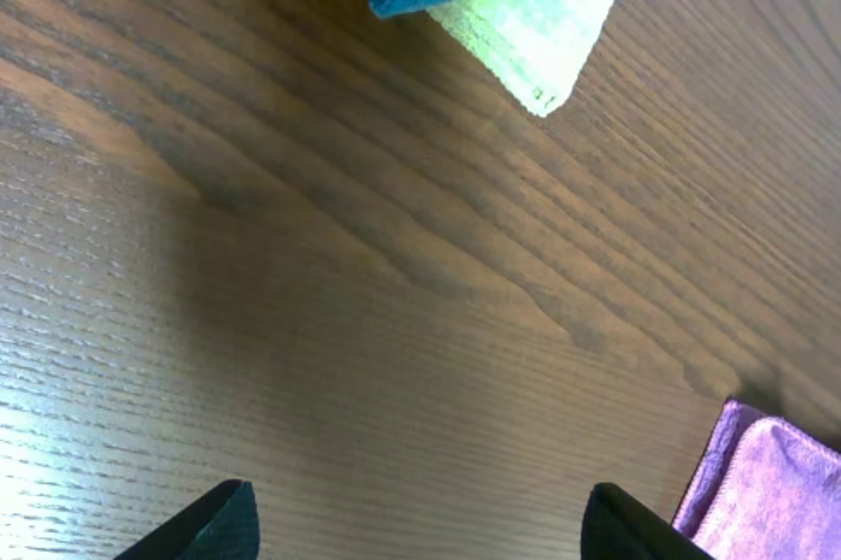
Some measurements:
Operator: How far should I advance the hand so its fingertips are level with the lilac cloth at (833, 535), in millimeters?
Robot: Around 192mm
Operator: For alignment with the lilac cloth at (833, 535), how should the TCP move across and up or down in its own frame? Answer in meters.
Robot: Right 0.276m; down 0.220m
